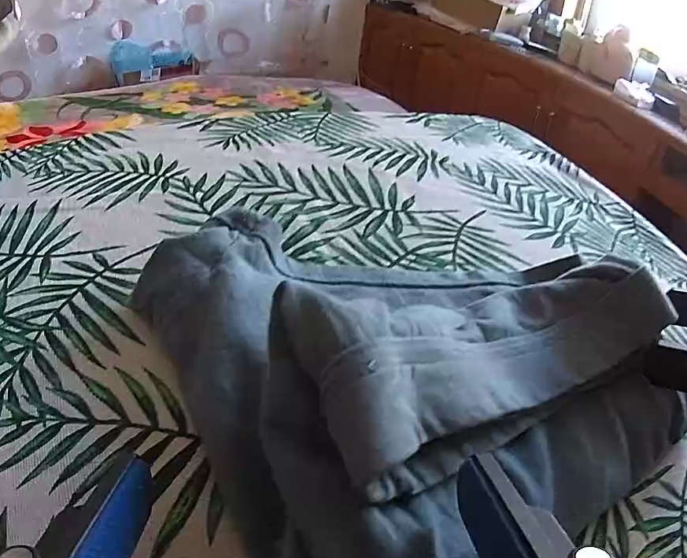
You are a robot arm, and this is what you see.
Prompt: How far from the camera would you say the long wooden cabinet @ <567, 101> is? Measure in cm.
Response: 130.7 cm

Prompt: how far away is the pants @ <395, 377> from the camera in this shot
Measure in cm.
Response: 11.7 cm

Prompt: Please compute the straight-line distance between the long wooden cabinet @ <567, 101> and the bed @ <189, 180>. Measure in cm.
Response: 137.8 cm

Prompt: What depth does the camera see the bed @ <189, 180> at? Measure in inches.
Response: 10.9 in

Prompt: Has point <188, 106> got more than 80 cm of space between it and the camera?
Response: Yes

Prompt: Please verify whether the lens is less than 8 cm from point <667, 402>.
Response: No

